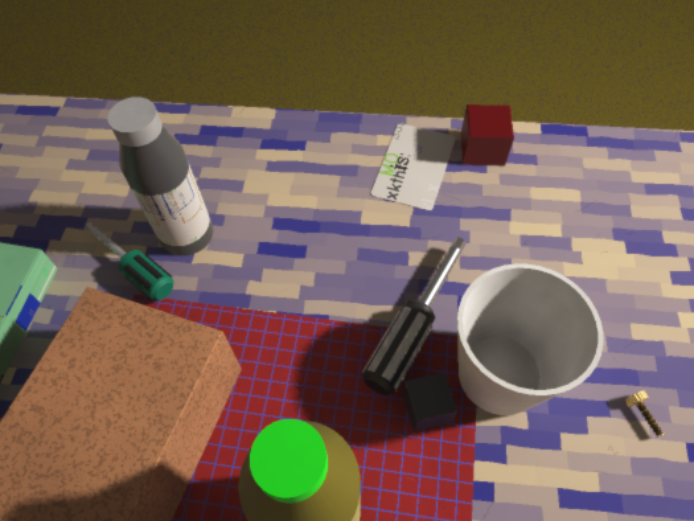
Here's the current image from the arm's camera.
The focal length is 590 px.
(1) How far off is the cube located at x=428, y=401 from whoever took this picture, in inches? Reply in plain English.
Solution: It's about 15.1 inches away.
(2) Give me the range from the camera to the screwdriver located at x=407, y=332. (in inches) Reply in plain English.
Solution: Looks like 16.1 inches.
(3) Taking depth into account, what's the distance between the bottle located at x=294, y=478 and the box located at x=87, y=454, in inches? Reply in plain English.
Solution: Roughly 6.5 inches.
